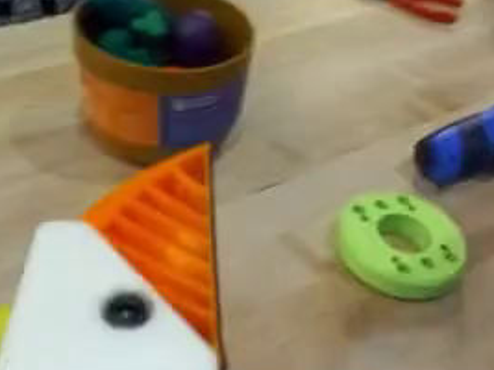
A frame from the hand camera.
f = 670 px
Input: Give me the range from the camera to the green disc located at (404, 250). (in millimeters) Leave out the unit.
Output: 482
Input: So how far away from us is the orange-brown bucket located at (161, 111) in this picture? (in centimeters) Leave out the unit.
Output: 48
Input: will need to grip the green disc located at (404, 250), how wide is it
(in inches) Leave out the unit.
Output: 3
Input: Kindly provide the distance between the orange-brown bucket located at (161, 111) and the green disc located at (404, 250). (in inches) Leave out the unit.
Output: 8
